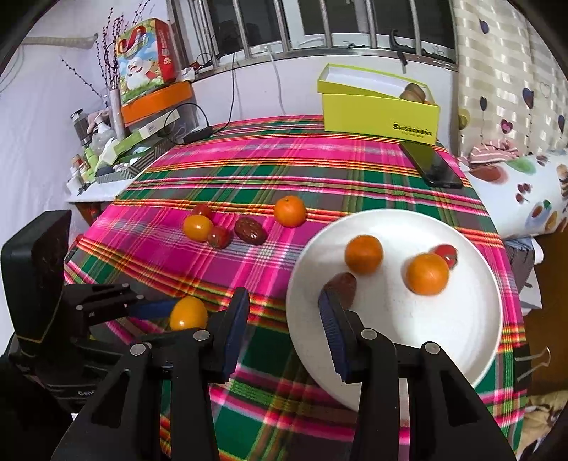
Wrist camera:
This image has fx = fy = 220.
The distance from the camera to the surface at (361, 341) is 7.1 cm.
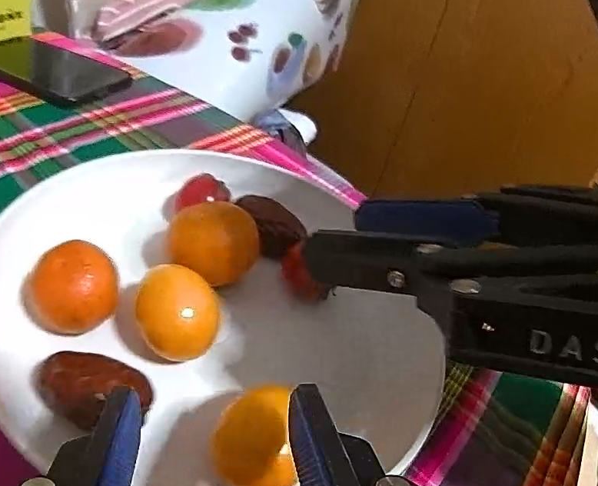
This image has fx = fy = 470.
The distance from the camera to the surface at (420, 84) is 90.3 cm.
